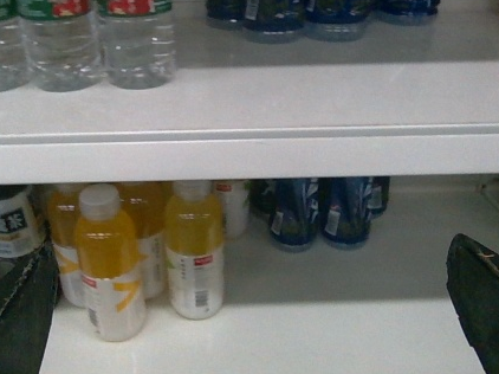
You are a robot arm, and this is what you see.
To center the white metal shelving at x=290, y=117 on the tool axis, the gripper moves 56mm right and 85mm down.
